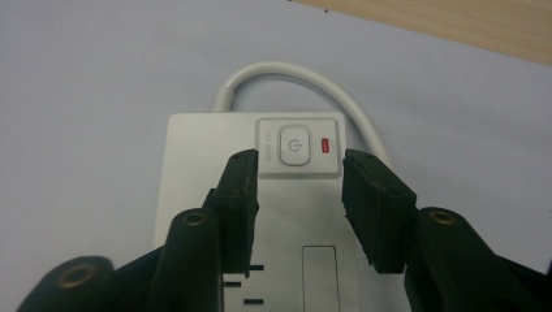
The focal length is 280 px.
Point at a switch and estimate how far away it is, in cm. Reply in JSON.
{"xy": [293, 134], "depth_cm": 12.8}
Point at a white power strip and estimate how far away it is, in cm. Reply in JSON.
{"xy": [301, 280], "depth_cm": 11.1}
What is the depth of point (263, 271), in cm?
11.3
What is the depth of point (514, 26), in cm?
20.3
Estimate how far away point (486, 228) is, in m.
0.141
